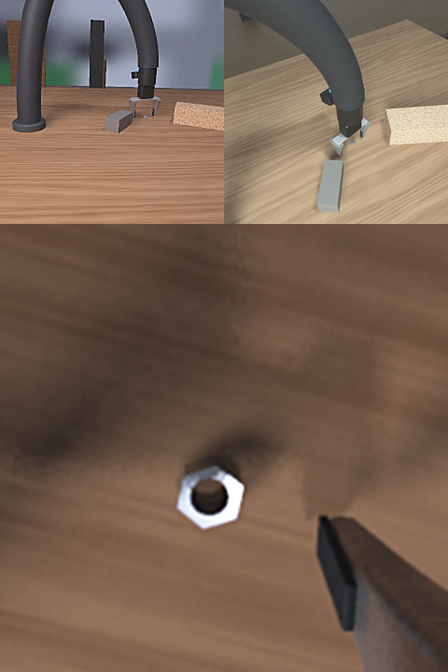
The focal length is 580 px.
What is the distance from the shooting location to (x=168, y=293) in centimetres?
11.9

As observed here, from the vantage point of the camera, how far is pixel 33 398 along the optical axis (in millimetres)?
126

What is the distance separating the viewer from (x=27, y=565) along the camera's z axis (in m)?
0.141

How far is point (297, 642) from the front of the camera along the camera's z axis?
15.0 centimetres

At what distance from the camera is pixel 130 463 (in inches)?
5.21

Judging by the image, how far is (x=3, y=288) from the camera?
118mm

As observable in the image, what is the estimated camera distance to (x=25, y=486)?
13.4 centimetres

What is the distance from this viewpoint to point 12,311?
0.119 m

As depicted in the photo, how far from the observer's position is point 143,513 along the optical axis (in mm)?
137
